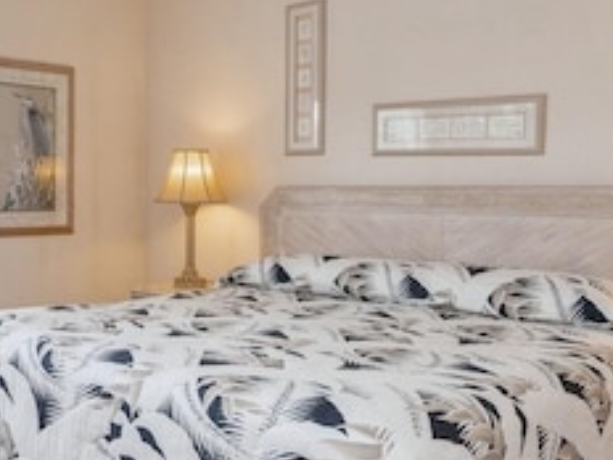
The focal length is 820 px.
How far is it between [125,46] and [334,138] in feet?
5.30

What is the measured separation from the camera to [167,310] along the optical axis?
311cm

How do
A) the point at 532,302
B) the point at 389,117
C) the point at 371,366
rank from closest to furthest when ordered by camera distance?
the point at 371,366
the point at 532,302
the point at 389,117

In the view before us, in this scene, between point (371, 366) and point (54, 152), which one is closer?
point (371, 366)

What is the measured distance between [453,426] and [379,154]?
2450 mm

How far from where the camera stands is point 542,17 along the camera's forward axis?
369cm

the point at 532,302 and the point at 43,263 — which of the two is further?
the point at 43,263

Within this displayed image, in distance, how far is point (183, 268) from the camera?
195 inches

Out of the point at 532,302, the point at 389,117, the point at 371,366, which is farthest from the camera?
the point at 389,117

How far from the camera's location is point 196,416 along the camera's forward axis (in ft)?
6.58

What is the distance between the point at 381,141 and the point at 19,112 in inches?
78.4

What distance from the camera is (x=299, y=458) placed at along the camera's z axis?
181cm

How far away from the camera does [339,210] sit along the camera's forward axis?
4.22 m

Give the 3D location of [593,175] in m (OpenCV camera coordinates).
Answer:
(1.12, -0.22, 3.60)

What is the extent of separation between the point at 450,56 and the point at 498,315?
4.41 ft

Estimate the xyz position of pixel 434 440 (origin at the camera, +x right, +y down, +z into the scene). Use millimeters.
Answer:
(251, 436, 1792)

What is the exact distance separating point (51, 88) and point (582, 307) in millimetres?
3051

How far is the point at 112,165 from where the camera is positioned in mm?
4995

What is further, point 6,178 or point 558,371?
point 6,178

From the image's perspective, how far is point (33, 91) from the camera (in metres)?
4.47

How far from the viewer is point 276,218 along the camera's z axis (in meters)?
4.47

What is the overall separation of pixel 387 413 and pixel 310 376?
12.0 inches

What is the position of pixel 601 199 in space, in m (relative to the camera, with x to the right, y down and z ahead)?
(1.12, -0.12, 3.51)
